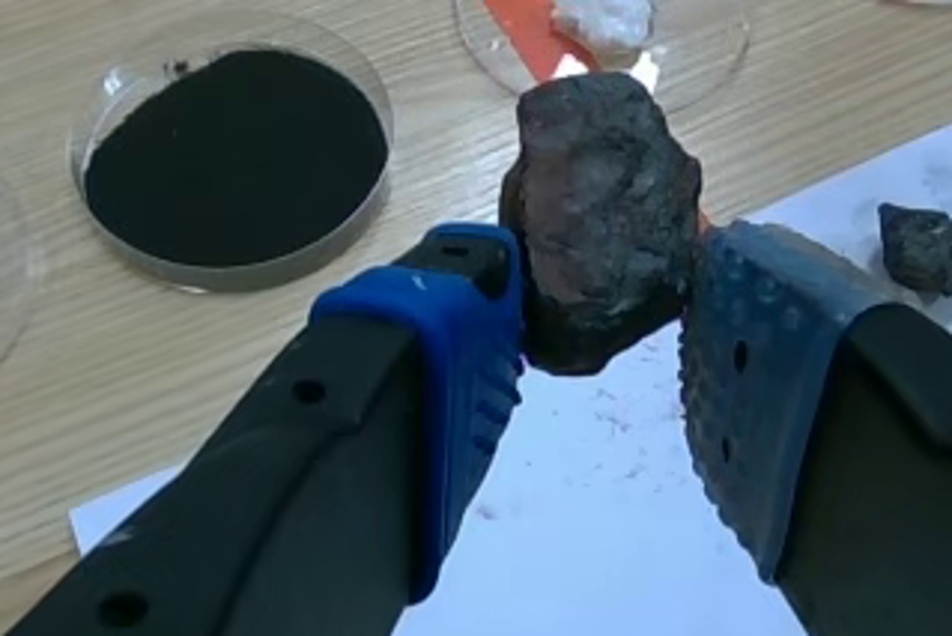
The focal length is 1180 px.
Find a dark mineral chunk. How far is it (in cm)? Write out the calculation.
Position in the image: (598, 186)
Edges: (505, 225), (696, 225)
Span in pixels = 696 - 505 = 191 px
Real span: about 2.3 cm
Depth = focal length * real span / span in pixels = 1180 * 2.3 / 191 = 14.2 cm
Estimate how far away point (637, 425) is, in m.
0.286
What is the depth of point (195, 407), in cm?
28.5
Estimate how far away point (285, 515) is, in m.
0.089
